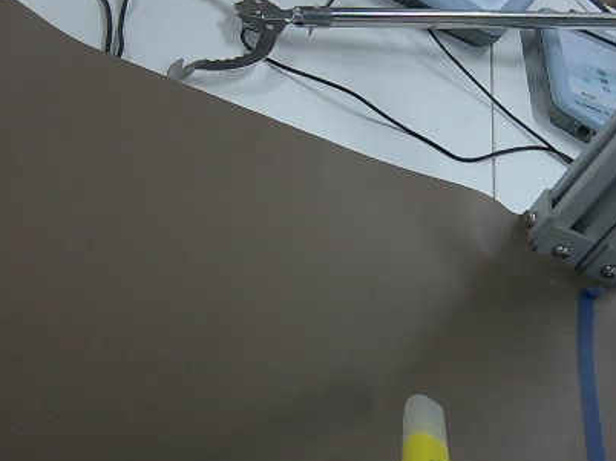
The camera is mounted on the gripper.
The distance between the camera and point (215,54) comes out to 61.1 cm.
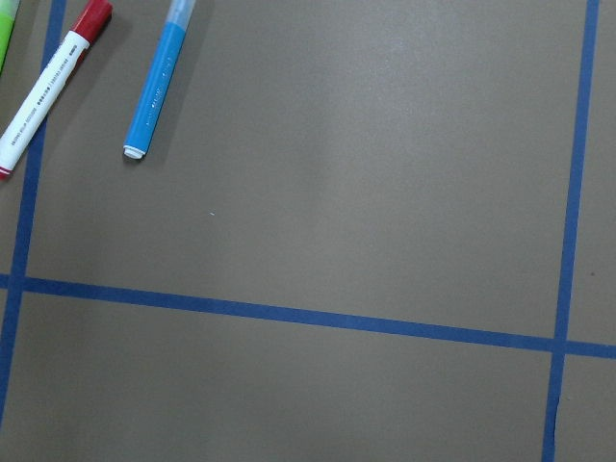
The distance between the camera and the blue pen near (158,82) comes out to 31.1 cm.
